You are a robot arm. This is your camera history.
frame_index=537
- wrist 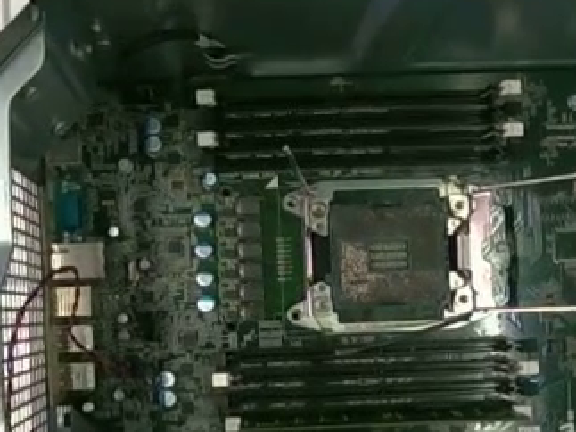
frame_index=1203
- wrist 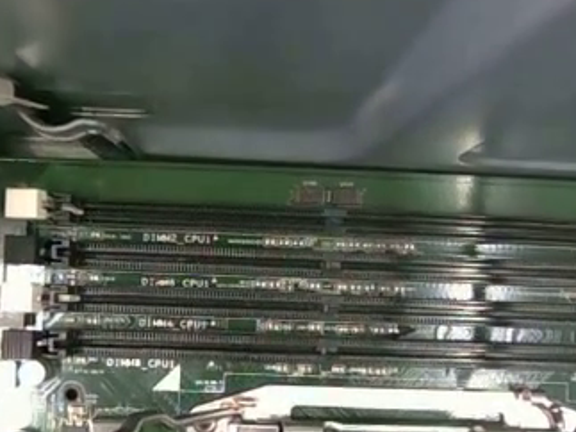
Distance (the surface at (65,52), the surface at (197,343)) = 8.1 centimeters
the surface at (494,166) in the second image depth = 17.9 centimeters
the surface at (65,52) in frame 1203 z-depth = 11.4 centimeters
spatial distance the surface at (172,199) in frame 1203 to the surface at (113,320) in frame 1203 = 3.3 centimeters
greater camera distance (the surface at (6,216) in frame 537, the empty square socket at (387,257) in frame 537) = the empty square socket at (387,257) in frame 537
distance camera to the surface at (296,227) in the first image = 35.6 centimeters
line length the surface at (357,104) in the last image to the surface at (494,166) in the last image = 5.7 centimeters
